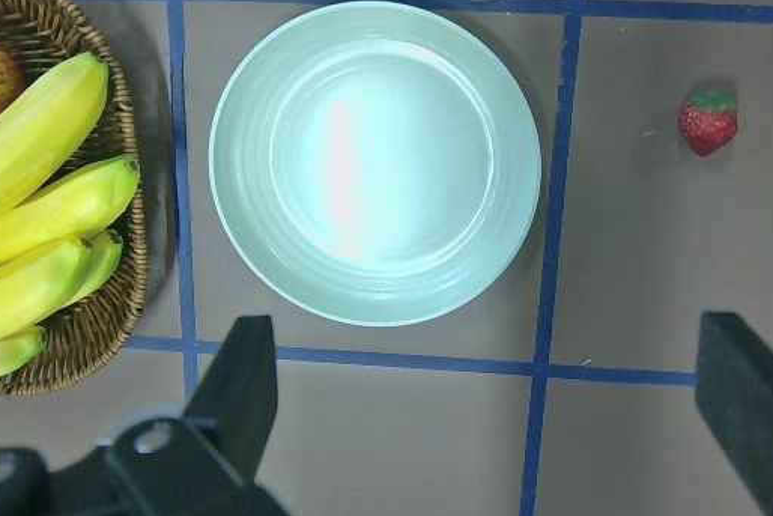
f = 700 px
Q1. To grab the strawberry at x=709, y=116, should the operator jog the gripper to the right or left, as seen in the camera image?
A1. Right.

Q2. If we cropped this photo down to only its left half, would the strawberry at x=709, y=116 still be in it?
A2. No.

